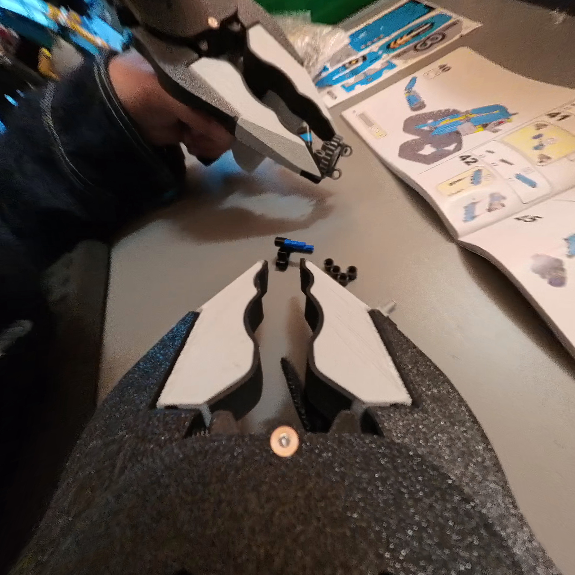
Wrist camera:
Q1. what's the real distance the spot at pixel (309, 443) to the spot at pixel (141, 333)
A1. Looks like 20.6 centimetres.

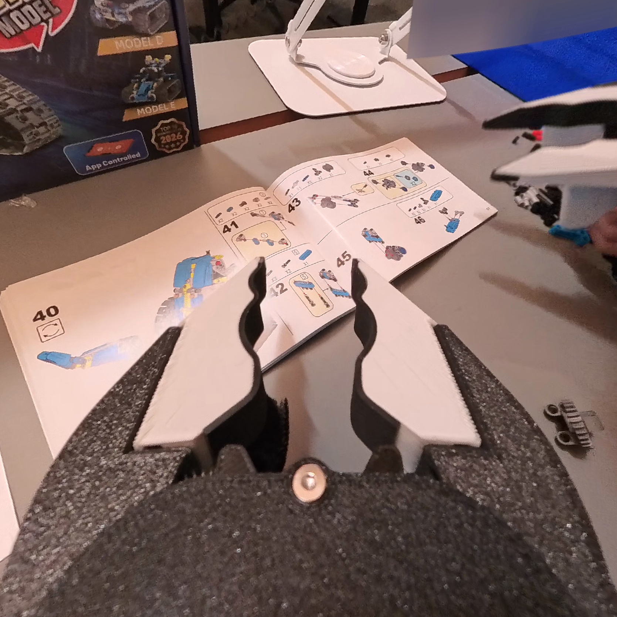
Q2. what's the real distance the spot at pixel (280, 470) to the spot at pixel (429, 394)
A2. Looks like 11.7 centimetres.

